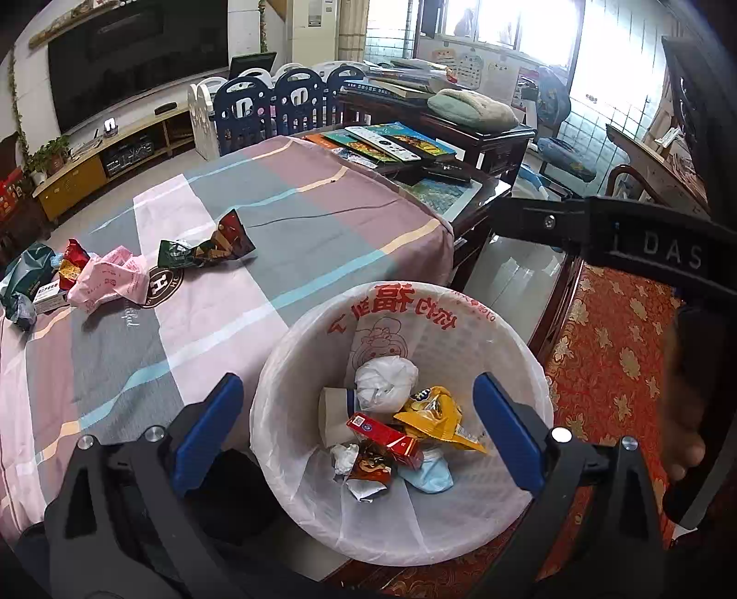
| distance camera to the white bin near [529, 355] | 0.26m |
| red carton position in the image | [384, 438] |
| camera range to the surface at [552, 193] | 1.56m |
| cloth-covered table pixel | [299, 220] |
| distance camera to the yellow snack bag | 0.29m |
